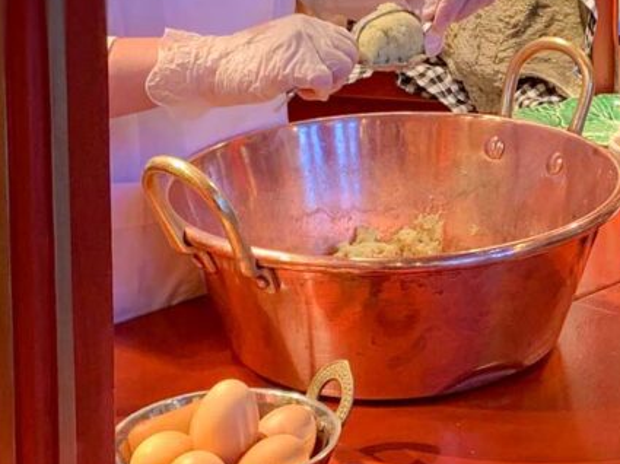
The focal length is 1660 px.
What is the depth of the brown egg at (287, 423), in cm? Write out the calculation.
Edge pixels: (260, 419), (317, 426)
Real span ≈ 4.4 cm
Apparent span = √((317 − 260)² + (426 − 419)²) = 57 px
Depth = focal length × real span / apparent span = 1660 × 4.4 / 57 = 128.1 cm
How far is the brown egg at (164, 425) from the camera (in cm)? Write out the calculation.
Edge pixels: (125, 442), (192, 415)
Real span ≈ 5.6 cm
Apparent span = √((192 − 125)² + (442 − 415)²) = 72 px
Depth = focal length × real span / apparent span = 1660 × 5.6 / 72 = 129.1 cm
